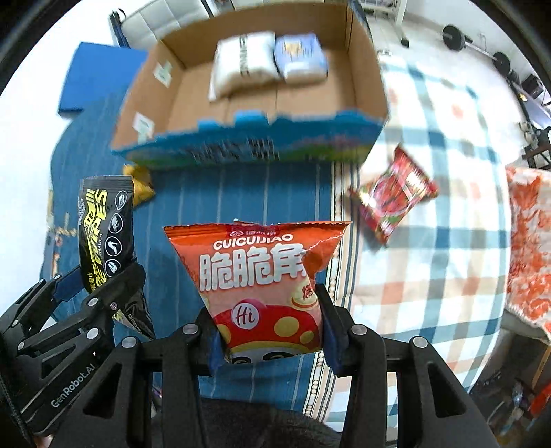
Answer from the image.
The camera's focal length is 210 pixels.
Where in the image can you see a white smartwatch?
This photo doesn't show any white smartwatch.
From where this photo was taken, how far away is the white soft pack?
27.3 centimeters
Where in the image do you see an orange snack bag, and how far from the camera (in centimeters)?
(258, 275), 8.4 centimeters
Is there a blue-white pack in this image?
yes
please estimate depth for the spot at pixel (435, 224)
25.5 centimeters
